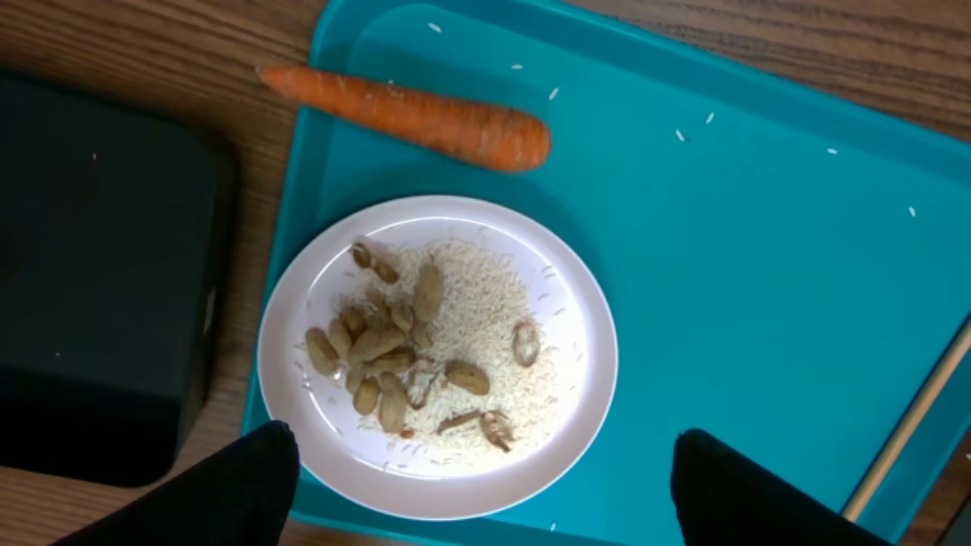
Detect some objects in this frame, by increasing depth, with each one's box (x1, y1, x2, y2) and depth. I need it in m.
- orange carrot: [258, 65, 551, 171]; 0.218 m
- black box: [0, 70, 237, 487]; 0.242 m
- white rice: [352, 238, 567, 470]; 0.258 m
- blue tray: [267, 0, 971, 544]; 0.274 m
- white plate: [258, 196, 617, 520]; 0.286 m
- wooden stick: [844, 320, 971, 522]; 0.317 m

